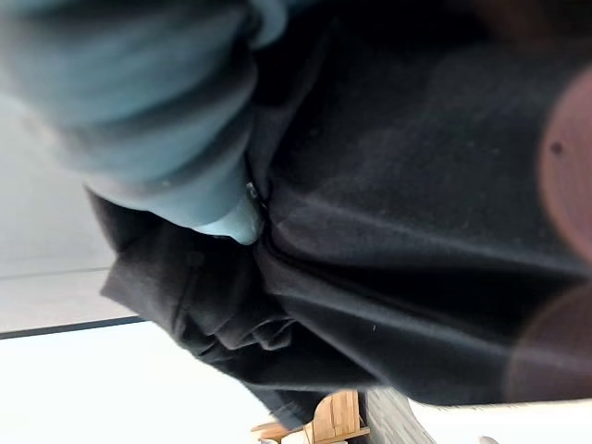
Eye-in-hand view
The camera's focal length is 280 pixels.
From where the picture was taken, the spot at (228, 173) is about 7 centimeters away.
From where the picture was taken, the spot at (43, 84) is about 5 centimeters away.
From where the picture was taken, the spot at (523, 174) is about 6 centimeters away.
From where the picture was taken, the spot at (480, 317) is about 7 centimeters away.
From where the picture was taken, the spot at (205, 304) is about 10 centimeters away.
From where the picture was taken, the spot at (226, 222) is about 8 centimeters away.
